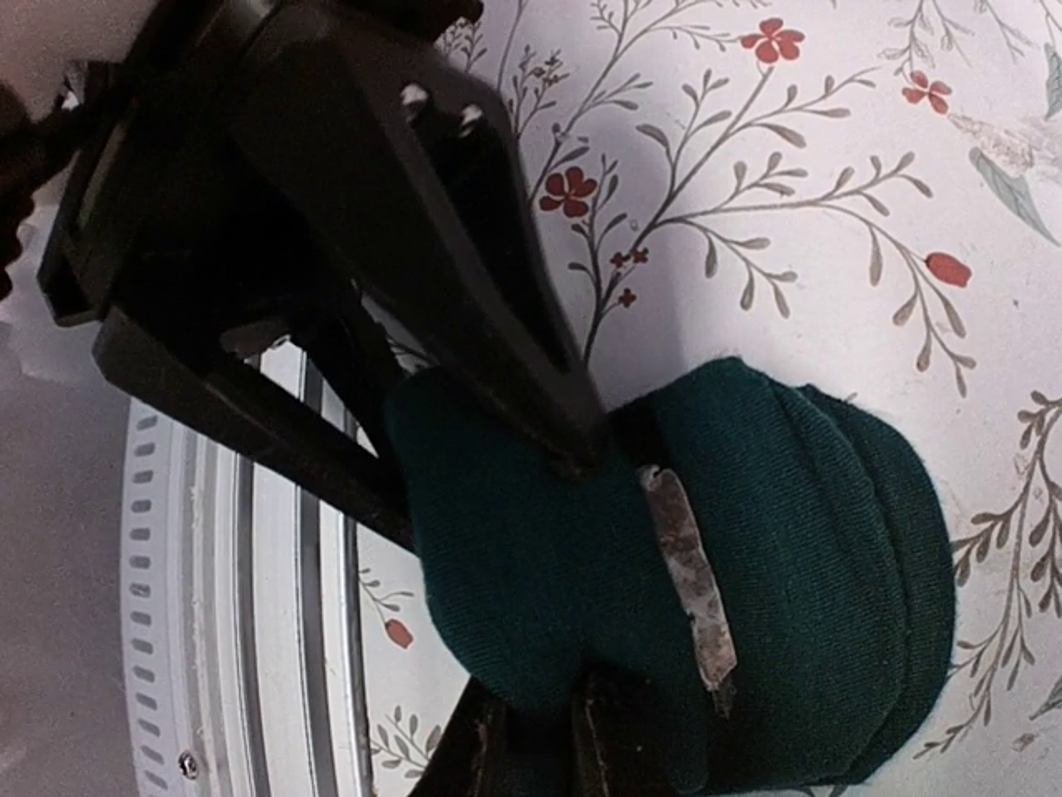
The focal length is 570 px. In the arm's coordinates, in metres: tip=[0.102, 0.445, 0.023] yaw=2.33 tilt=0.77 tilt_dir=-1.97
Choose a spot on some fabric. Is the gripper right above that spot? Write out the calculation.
Fabric: at (548, 581)
Where the gripper would land: (541, 683)
Offset right in the image ≈ 0.008 m
Offset up in the image ≈ 0.020 m
Image right, in the arm's axes = (cos(yaw), sin(yaw)) = (cos(2.33), sin(2.33)) = (-0.688, 0.725)
Image up, in the arm's axes = (-sin(yaw), cos(yaw)) = (-0.725, -0.688)
Move = offset right · image right + offset up · image up = 0.008 · (-0.688, 0.725) + 0.020 · (-0.725, -0.688) = (-0.020, -0.008) m
New position = tip + move = (0.102, 0.445) + (-0.020, -0.008) = (0.082, 0.437) m
Distance to move = √((-0.020)² + (-0.008)²) = 0.022 m
Lined up (within 0.02 m)? 0.022 ≥ 0.02, so no
